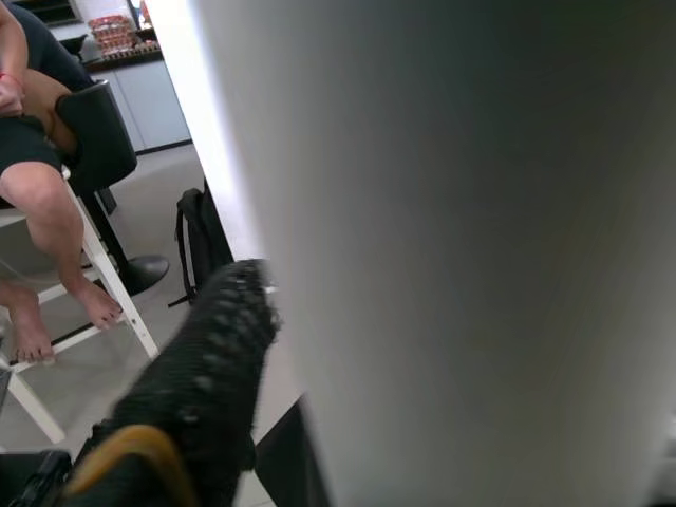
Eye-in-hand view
1. Now find how far point (503, 448) is from point (416, 224). Use centimeters.
4 centimetres.
2. Please estimate how far point (386, 102) lies from point (532, 470). Use centimeters.
6 centimetres.
3. Depth estimate for point (386, 102), please. Use centimeters.
6 centimetres.
4. Point (537, 290) — depth, in centimeters?
6 centimetres.
5. I want to know how far point (532, 470) is from the camera. Use centimeters.
7 centimetres.
6. Tell me the distance from the viewpoint to point (416, 224). Use centimeters.
7 centimetres.
